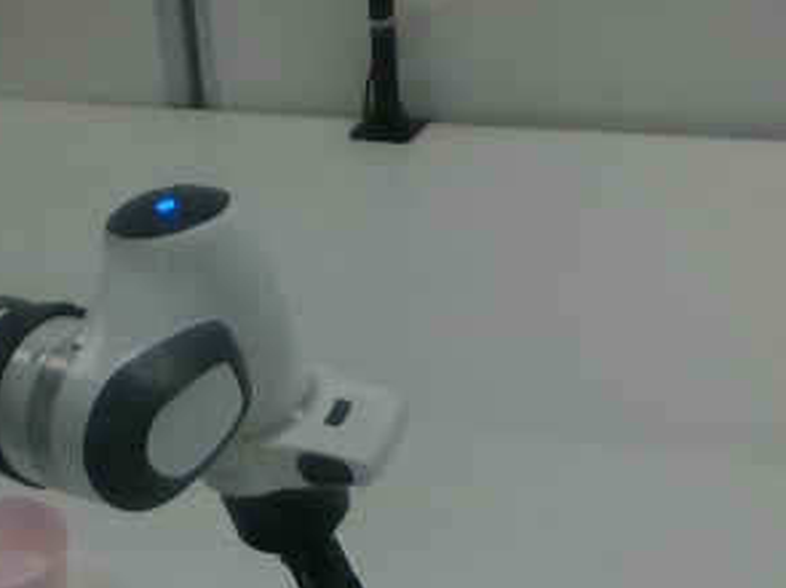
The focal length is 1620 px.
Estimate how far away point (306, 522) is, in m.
0.964
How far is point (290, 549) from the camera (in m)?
0.975
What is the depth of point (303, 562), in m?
0.984
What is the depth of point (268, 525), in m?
0.964
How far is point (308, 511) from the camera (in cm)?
96.1
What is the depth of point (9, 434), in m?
0.868
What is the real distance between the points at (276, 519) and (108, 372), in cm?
18.3
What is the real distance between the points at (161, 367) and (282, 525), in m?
0.173
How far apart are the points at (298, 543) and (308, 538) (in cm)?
0.7
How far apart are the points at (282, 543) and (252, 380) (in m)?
0.124
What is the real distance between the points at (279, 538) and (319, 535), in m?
0.024
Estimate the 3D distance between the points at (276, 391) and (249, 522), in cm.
9.9
